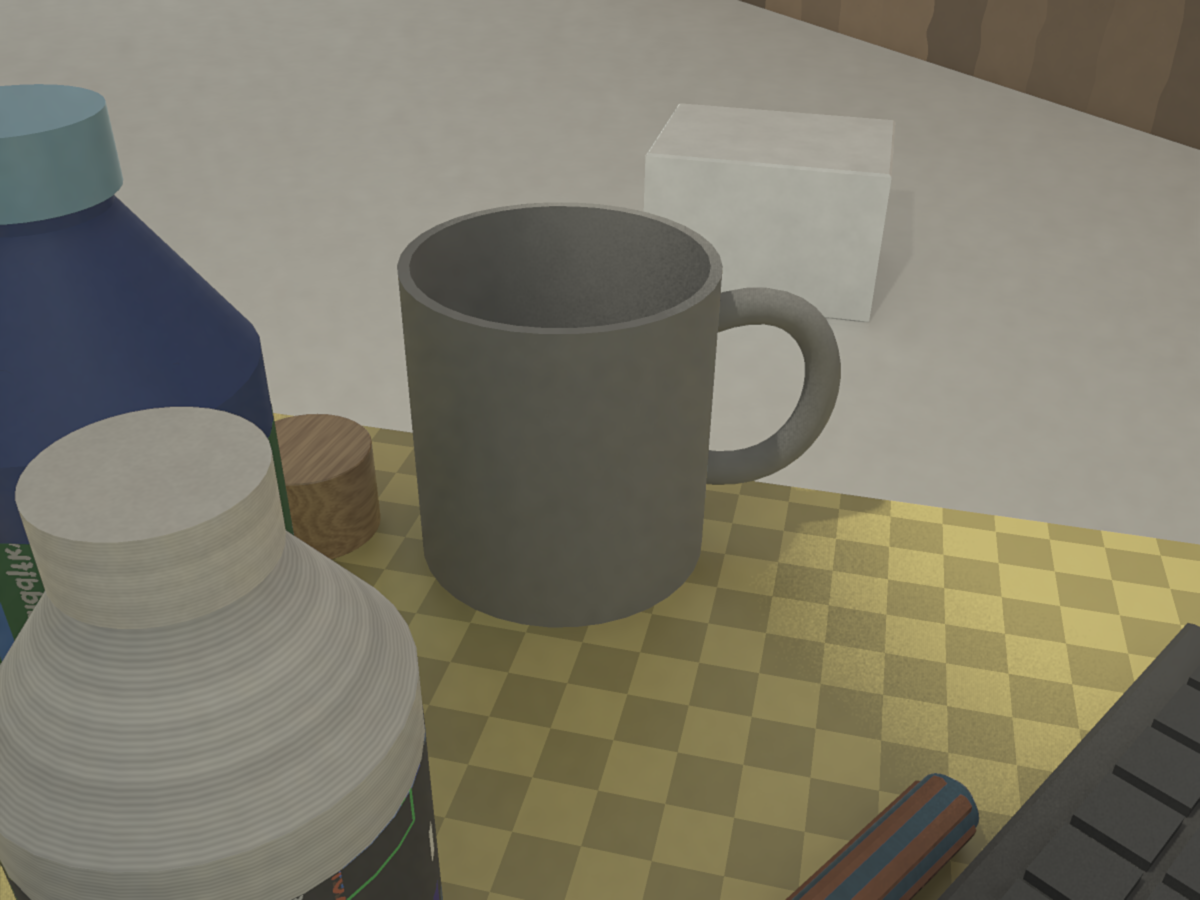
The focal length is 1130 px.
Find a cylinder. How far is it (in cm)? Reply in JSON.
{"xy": [329, 481], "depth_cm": 30.8}
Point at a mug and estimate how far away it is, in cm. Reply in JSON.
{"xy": [583, 415], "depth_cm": 26.4}
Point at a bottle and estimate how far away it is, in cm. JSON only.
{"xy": [202, 687], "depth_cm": 13.7}
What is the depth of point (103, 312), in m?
0.179
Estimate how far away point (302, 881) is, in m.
0.145
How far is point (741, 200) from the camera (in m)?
1.751
